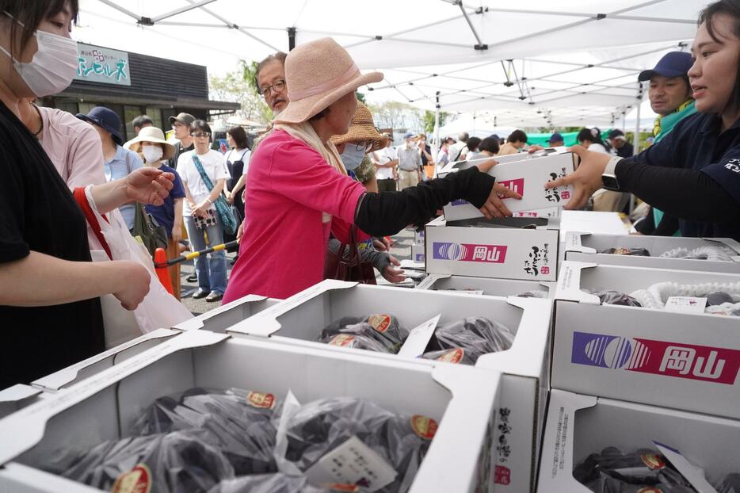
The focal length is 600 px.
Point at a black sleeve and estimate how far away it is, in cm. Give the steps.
Position in the image: (420, 201)
Edges: (355, 222), (494, 179)
Size in pixels = √((494 - 355)² + (222 - 179)²) = 145 px
Physical size ≈ 34.8 cm
Depth = focal length × physical size / size in pixels = 600 × 34.8 / 145 = 144.0 cm
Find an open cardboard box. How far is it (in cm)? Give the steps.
Position in the image: (520, 182)
Edges: (444, 208), (575, 168)
Size in pixels = √((575 - 444)² + (208 - 168)²) = 137 px
Physical size ≈ 35.0 cm
Depth = focal length × physical size / size in pixels = 600 × 35.0 / 137 = 153.3 cm
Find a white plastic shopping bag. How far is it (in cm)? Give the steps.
Position in the image: (135, 251)
Edges: (88, 186), (172, 326)
Size in pixels = √((172 - 88)² + (326 - 186)²) = 163 px
Physical size ≈ 33.8 cm
Depth = focal length × physical size / size in pixels = 600 × 33.8 / 163 = 124.4 cm
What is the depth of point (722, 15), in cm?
141.9
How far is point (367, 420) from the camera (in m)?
0.809
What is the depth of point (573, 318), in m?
1.213
